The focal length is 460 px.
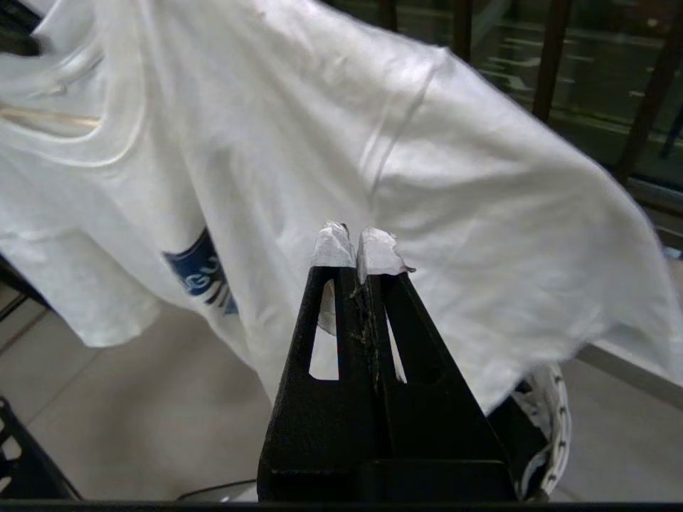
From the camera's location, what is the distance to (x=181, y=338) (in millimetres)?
1127

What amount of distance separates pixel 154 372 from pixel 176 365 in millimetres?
59

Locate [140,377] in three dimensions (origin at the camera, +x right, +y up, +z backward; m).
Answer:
(-0.486, -0.295, -1.082)

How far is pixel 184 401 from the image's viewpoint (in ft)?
3.361

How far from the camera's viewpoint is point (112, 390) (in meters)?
1.072

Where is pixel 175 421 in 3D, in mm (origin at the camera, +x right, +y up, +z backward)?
(-370, -368, -999)

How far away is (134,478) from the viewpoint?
93.8cm

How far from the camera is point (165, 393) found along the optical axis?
1045mm

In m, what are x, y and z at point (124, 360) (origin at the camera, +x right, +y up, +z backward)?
(-0.544, -0.261, -1.118)

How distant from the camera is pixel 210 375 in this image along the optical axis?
1.053 metres

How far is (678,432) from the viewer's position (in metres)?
0.812

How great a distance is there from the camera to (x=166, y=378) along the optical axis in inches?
42.02

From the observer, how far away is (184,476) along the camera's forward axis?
0.928m
